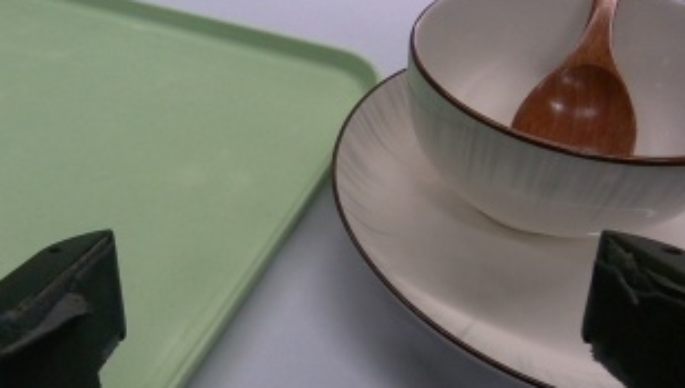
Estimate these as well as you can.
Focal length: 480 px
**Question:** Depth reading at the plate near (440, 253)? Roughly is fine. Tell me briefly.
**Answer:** Roughly 19 cm.

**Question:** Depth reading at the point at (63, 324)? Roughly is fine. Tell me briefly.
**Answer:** Roughly 7 cm.

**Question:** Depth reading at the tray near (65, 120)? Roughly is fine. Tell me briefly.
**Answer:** Roughly 25 cm.

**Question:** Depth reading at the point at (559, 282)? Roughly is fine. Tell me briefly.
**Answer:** Roughly 19 cm.

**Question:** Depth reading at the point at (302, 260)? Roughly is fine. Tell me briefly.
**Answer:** Roughly 20 cm.

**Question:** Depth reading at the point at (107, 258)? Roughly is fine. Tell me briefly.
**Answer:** Roughly 8 cm.

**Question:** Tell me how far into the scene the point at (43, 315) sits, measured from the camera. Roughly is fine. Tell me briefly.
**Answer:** Roughly 6 cm.

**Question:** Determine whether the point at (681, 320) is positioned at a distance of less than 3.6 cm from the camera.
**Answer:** No.

